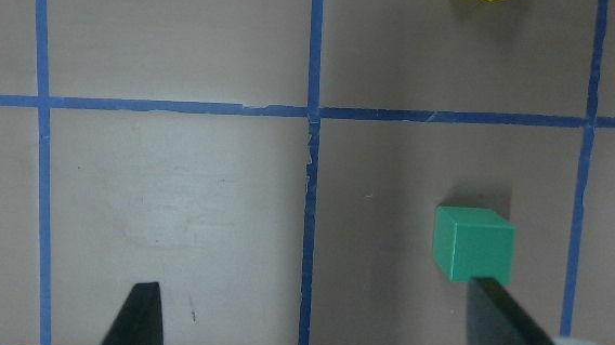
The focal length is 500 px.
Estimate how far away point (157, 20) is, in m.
0.436
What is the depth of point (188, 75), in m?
0.441
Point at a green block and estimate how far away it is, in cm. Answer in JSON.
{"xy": [474, 239], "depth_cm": 40.1}
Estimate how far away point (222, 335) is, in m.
0.467
